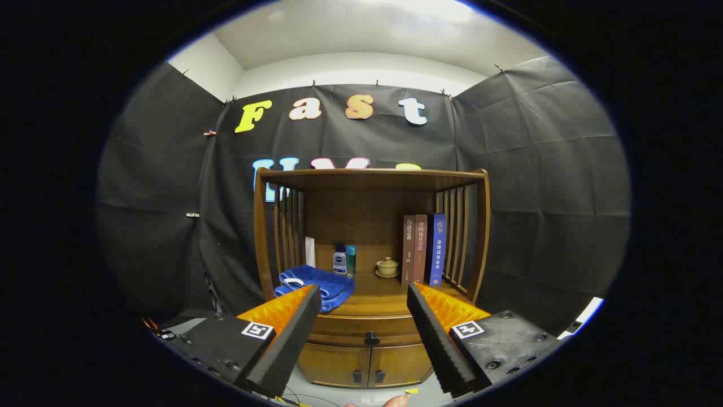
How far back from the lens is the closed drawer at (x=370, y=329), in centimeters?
37.5cm
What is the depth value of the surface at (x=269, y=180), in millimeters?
431mm
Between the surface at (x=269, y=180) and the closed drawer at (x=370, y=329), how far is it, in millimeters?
508mm
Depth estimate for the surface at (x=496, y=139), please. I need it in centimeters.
83.8cm
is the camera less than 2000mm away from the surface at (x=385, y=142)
yep
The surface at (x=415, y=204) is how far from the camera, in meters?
0.740m
